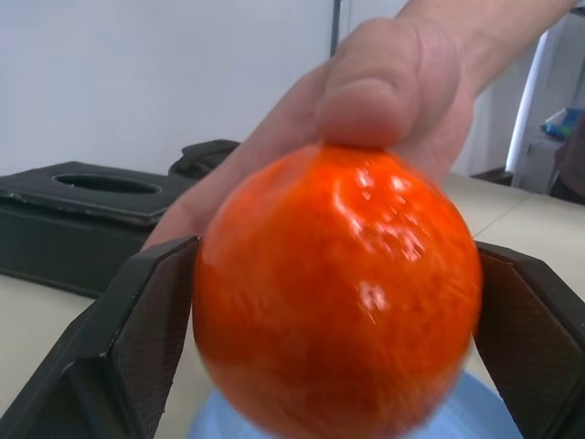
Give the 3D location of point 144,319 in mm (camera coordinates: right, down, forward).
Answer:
(-27, 18, 66)

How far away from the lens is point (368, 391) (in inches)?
2.60

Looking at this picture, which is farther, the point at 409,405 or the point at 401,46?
the point at 401,46

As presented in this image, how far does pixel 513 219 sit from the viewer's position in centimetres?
57.1

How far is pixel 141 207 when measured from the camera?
0.297 m

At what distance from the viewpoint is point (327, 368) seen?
67 mm

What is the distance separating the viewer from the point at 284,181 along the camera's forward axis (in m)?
0.079

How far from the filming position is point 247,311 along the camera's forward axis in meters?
0.072

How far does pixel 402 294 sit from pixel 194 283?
0.048 meters

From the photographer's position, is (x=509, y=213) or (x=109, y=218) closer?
(x=109, y=218)

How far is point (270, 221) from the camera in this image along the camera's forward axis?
2.89 inches

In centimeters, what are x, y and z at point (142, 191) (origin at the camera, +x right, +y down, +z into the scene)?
(-15.5, -3.0, 37.1)

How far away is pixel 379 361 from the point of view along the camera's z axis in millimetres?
66

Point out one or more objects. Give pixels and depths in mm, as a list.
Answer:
- fruit (339, 292): 67 mm

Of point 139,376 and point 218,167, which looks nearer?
point 139,376

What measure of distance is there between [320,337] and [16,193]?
36.5 centimetres

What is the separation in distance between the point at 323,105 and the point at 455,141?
7.2cm

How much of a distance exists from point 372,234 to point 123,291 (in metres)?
0.048
